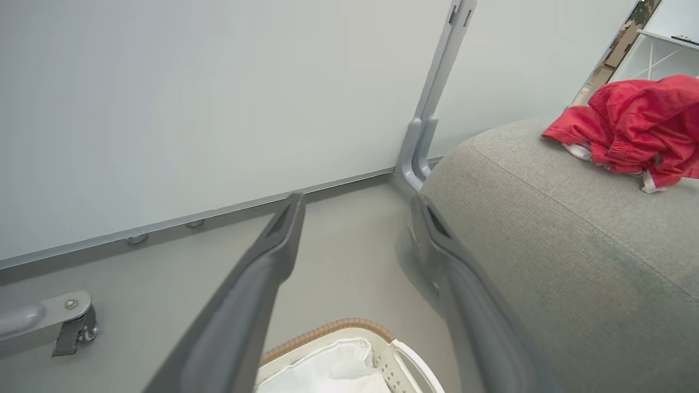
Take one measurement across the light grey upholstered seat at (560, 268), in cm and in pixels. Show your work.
Real span: about 32.6 cm
Edge pixels: (560, 146), (560, 373)
Span in pixels = 373 - 146 = 227 px
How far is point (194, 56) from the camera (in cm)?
36.2
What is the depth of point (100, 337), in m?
0.40
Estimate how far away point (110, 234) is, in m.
0.45
